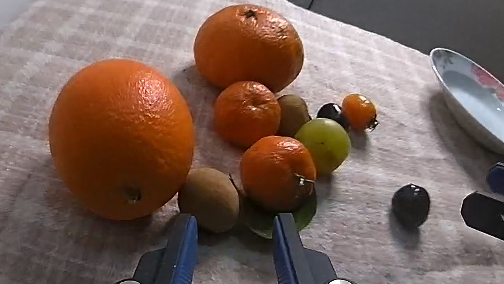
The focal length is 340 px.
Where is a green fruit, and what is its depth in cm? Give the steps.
Location: (324, 138)
Edge pixels: (311, 120), (339, 165)
Size in pixels = sqrt((339 - 311)^2 + (165 - 120)^2) = 53 px
True size ≈ 3.0 cm
Depth = focal length * true size / size in pixels = 340 * 3.0 / 53 = 19.2 cm
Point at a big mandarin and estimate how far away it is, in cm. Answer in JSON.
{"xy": [122, 133], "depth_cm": 11.5}
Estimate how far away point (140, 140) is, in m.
0.12
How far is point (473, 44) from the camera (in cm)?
65.7
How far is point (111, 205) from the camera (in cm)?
12.2
